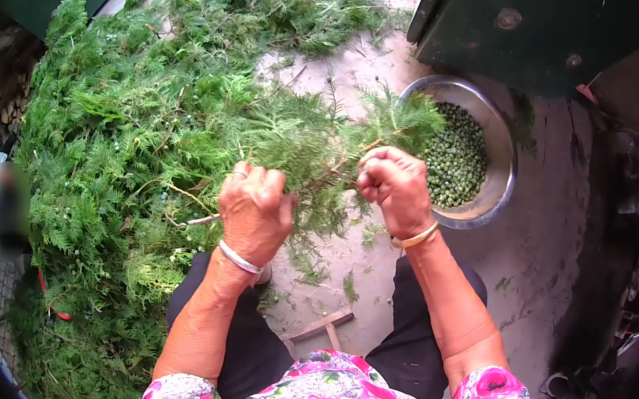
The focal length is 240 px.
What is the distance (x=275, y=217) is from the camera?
0.240 metres

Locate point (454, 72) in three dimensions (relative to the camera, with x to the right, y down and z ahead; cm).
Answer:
(50.6, -45.6, 70.6)

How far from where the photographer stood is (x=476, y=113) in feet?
2.226

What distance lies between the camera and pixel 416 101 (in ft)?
1.191

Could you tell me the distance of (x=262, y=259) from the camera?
0.795 feet

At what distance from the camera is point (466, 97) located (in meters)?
0.657

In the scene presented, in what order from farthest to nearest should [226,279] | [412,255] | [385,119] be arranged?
1. [385,119]
2. [412,255]
3. [226,279]

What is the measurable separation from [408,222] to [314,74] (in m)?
0.664

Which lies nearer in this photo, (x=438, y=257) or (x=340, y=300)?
(x=438, y=257)

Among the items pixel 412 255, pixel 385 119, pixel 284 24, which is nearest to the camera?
pixel 412 255

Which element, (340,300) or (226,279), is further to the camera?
(340,300)

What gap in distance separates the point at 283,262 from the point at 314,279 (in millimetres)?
108

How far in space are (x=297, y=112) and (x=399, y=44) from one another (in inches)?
27.65

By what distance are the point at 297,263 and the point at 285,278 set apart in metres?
0.064

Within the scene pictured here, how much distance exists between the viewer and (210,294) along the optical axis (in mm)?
231

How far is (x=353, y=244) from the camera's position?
2.395 feet

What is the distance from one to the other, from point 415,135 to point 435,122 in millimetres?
50

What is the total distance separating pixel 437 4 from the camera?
1.441 feet

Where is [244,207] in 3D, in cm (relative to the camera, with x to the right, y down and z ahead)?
(-7.4, 0.9, 23.4)

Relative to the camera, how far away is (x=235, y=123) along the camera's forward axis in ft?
2.071

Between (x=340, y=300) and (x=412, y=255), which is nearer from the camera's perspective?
(x=412, y=255)

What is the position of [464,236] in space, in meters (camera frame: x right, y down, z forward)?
(0.538, 0.150, 0.782)

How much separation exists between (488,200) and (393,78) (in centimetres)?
52.1
